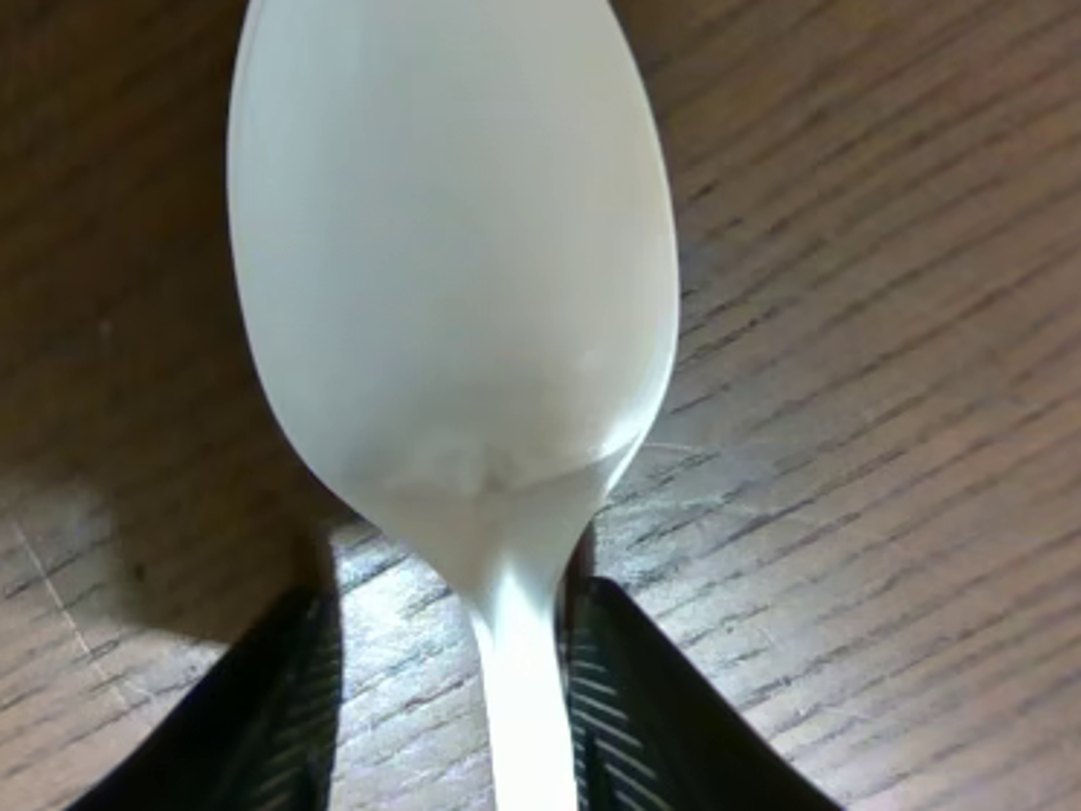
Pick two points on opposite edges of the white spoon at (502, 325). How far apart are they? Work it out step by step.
True span ≈ 3.8 cm
Edges: (255, 361), (677, 301)
Span in the image = √((677 - 255)² + (361 - 301)²) = 426 px
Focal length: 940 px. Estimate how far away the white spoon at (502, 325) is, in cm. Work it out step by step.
Distance from the camera = focal length · true span / span in the image = 940 · 3.8 / 426 = 8.4 cm
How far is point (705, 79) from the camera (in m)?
0.079
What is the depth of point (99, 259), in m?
0.080
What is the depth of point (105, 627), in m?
0.094
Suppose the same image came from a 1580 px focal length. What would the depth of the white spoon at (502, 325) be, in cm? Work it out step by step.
Distance from the camera = focal length · true span / span in the image = 1580 · 3.8 / 426 = 14.1 cm
